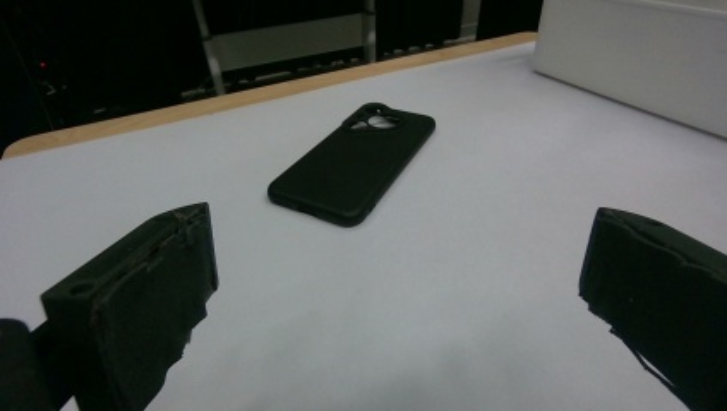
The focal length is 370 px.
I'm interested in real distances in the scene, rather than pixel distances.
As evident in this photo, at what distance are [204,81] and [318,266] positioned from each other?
5.647ft

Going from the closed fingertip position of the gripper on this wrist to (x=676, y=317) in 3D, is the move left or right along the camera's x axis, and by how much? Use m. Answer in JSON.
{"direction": "right", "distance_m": 0.047}

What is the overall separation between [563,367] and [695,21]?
12.72 inches

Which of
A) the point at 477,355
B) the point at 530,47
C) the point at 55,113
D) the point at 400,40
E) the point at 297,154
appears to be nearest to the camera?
the point at 477,355

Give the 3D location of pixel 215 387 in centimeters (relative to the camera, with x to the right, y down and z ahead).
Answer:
(-6.6, 8.1, 16.5)

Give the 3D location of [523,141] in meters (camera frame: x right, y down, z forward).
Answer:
(0.142, -0.057, 0.329)

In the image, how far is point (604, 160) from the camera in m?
0.30

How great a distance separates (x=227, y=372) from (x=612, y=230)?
0.16m

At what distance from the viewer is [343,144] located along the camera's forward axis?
0.31m

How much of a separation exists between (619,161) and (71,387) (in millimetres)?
358

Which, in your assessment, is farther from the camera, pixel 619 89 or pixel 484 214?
pixel 619 89

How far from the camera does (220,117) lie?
383 mm

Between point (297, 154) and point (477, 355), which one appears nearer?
point (477, 355)

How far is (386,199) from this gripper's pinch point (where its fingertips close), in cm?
15.7

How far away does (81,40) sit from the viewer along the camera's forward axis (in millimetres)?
1461

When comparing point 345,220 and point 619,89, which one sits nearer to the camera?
point 345,220

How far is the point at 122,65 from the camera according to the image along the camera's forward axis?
59.30 inches

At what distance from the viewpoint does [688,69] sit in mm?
323

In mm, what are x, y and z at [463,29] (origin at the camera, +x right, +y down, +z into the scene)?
(712, -1253, 2633)

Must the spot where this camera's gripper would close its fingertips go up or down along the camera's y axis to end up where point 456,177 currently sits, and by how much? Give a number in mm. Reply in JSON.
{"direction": "up", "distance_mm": 24}

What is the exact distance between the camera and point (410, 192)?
0.28 meters

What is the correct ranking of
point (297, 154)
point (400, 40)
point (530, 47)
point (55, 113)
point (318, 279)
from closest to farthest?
point (318, 279)
point (297, 154)
point (530, 47)
point (55, 113)
point (400, 40)

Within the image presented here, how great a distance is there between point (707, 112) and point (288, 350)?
1.300ft

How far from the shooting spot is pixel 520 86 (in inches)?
16.87

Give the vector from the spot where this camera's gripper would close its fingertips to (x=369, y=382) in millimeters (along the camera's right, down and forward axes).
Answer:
(-7, 77, 54)

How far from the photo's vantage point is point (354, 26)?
175.5 cm

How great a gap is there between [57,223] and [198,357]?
0.17 meters
